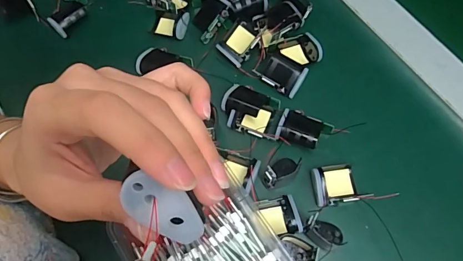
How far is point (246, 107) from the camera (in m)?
0.372
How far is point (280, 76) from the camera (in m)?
0.394
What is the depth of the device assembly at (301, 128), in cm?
37.1
